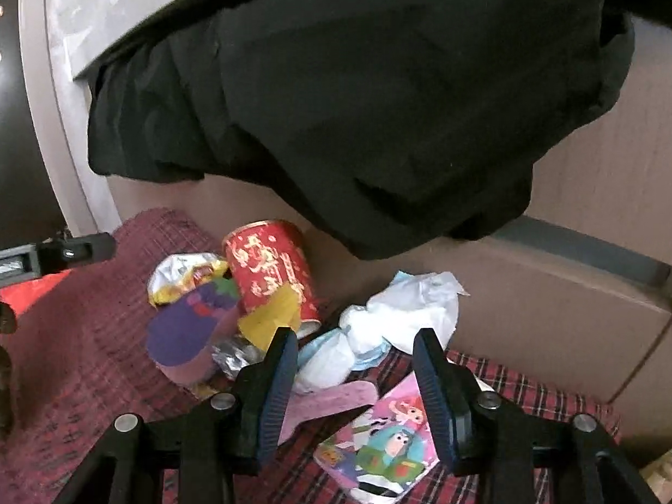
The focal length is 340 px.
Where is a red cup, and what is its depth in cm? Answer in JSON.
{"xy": [264, 253], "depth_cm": 24.6}
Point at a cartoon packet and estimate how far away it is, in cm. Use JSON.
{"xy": [379, 455], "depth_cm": 16.3}
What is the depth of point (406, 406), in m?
0.19
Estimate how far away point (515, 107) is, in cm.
10.3
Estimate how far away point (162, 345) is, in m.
0.23
